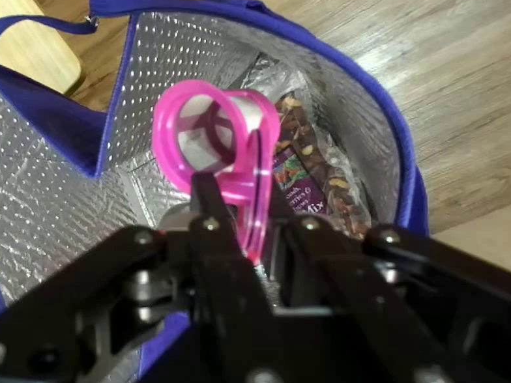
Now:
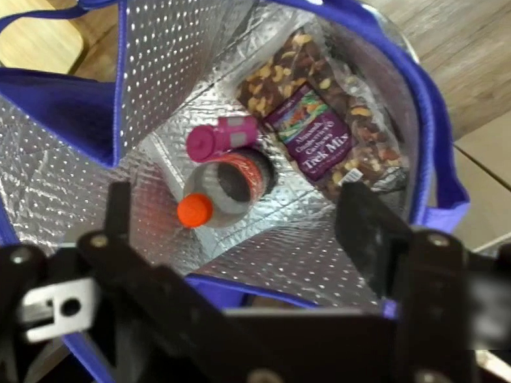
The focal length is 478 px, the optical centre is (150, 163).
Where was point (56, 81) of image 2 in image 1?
[49, 93]
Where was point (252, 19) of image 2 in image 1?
[247, 79]
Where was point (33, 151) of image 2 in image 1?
[13, 155]
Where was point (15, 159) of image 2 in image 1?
out of view
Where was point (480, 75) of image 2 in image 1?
[448, 180]
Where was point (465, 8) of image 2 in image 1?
[441, 116]
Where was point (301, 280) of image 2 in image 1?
hidden
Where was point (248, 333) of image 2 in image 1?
on the gripper
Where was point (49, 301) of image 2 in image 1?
moved
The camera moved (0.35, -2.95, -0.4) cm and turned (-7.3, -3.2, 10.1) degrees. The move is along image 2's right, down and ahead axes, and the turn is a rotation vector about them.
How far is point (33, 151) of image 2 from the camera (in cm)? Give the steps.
Same point in image 1: (13, 155)
Lens distortion: small
Without the rotation = (13, 155) rotated by (7.3, 3.2, -10.1) degrees = (36, 116)
Parallax in y = 116 - 151 = -35 px
Pixels from centre = 116 - 163 = -47 px
Depth = (focal length * move down - pixels from centre * move ahead) / parallax = (478 * (-2.95) - (-47) * (-0.4)) / (-35) = (-1410.1 - 18.8) / (-35) = -1428.9 / (-35) = 40.8 cm
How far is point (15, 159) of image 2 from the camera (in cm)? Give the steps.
Same point in image 1: out of view, so can't triangulate
Depth ≈ 38.2 cm
